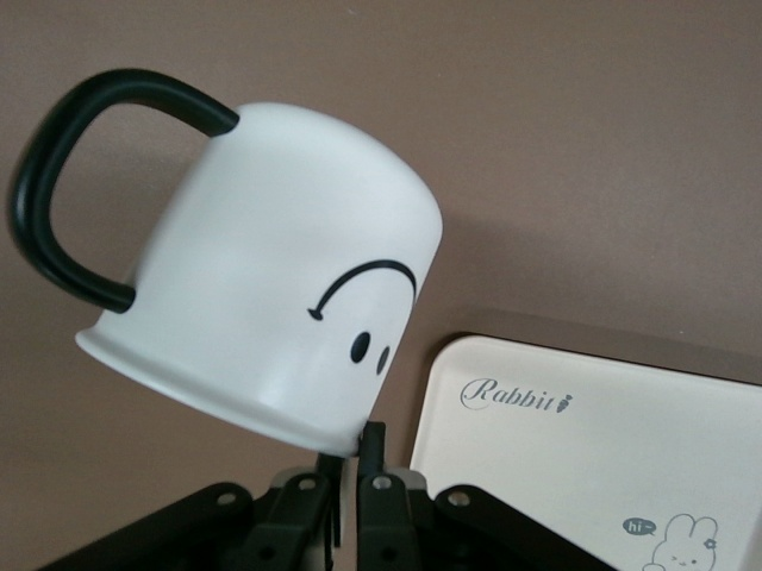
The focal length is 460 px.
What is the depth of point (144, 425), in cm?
36.9
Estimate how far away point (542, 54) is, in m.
0.32
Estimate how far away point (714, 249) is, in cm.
34.1
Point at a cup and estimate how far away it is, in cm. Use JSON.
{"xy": [268, 292], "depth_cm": 11.2}
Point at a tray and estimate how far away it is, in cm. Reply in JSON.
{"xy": [595, 452], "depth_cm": 36.9}
